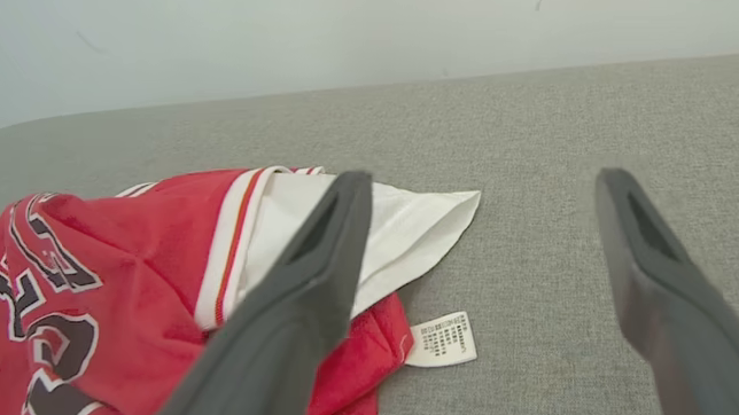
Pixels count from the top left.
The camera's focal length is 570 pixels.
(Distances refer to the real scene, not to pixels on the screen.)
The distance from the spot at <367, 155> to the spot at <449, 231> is 11 centimetres.
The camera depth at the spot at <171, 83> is 77 centimetres.
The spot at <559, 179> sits 31 centimetres from the camera.
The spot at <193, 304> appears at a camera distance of 26 centimetres.
